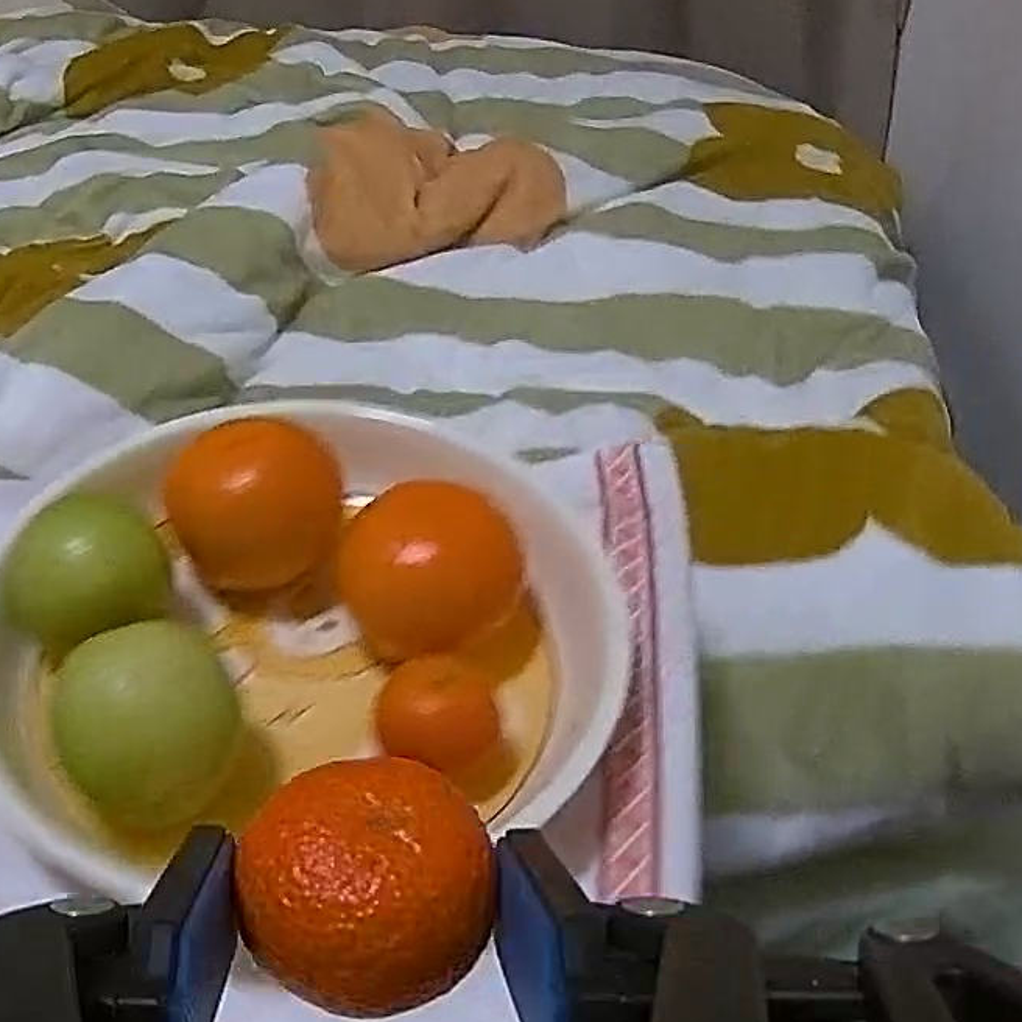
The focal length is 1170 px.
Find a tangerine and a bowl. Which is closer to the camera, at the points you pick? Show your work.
Tangerine: at (366, 885), depth ≈ 12.7 cm
Bowl: at (592, 620), depth ≈ 34.3 cm
Comparison: 12.7 < 34.3
Closer: tangerine
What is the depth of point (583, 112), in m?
1.06
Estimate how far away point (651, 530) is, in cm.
41.0
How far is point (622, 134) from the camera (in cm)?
97.3
